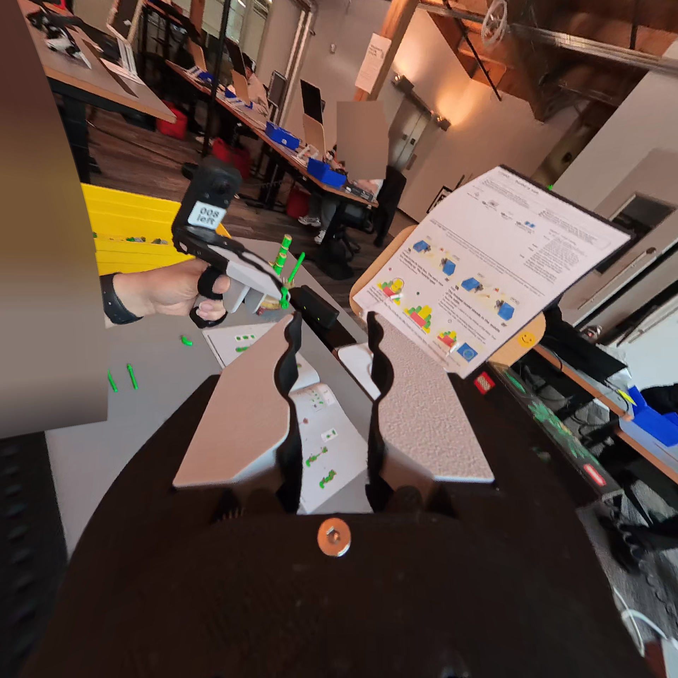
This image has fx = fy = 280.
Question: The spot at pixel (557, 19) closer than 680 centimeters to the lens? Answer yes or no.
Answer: yes

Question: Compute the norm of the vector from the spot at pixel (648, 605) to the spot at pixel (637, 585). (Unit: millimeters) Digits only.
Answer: 86

